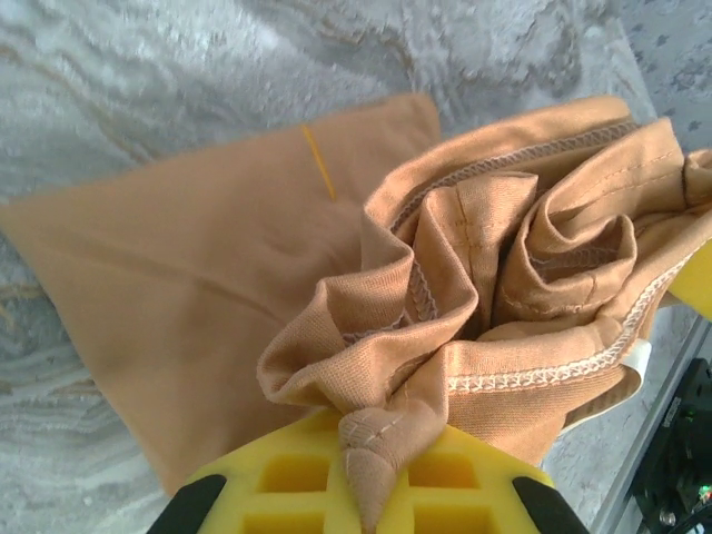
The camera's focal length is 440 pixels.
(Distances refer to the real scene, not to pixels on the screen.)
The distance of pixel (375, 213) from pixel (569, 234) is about 5 cm.
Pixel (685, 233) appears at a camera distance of 13 cm.
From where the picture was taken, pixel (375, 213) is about 11 cm away.
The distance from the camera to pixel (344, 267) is 22 cm.
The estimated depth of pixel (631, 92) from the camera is 49 cm.
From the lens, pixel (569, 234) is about 12 cm away.
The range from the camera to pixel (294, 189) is 21 cm.
